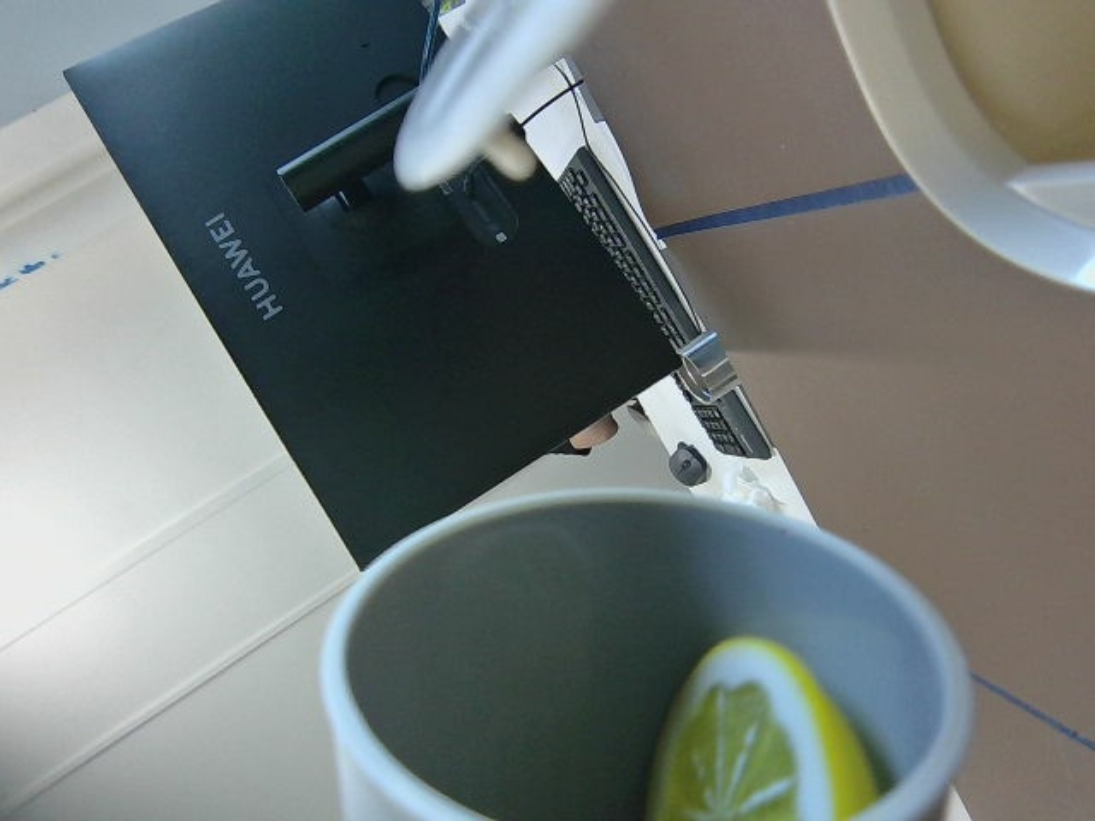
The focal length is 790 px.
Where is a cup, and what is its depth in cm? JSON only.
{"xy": [514, 686], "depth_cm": 14.1}
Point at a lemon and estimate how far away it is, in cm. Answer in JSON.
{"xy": [753, 746], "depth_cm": 13.5}
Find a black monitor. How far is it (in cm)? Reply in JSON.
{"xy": [394, 325], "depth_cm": 65.8}
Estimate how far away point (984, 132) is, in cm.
15.8
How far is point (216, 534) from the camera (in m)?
2.413
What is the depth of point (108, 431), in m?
2.302
